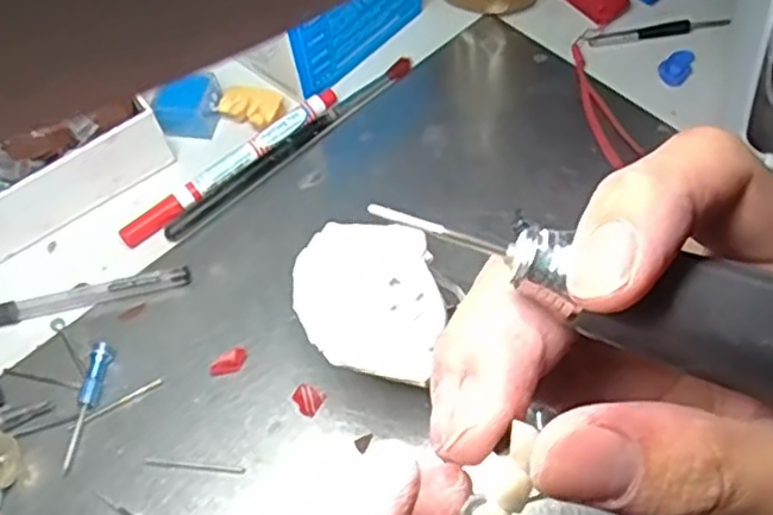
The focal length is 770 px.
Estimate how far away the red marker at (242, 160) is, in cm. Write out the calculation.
Opposite edges: (125, 242), (333, 92)
Actual span across the view ≈ 13.6 cm
Span in pixels = √((333 − 125)² + (242 − 92)²) = 256 px
Depth = focal length × actual span / span in pixels = 770 × 13.6 / 256 = 40.9 cm
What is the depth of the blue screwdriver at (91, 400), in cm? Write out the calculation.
Opposite edges: (106, 342), (62, 473)
Actual span across the view ≈ 6.1 cm
Span in pixels = √((106 − 62)² + (473 − 342)²) = 138 px
Depth = focal length × actual span / span in pixels = 770 × 6.1 / 138 = 34.0 cm
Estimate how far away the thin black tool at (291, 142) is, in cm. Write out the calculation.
Opposite edges: (165, 236), (407, 57)
Actual span across the view ≈ 16.2 cm
Span in pixels = √((407 − 165)² + (236 − 57)²) = 301 px
Depth = focal length × actual span / span in pixels = 770 × 16.2 / 301 = 41.4 cm
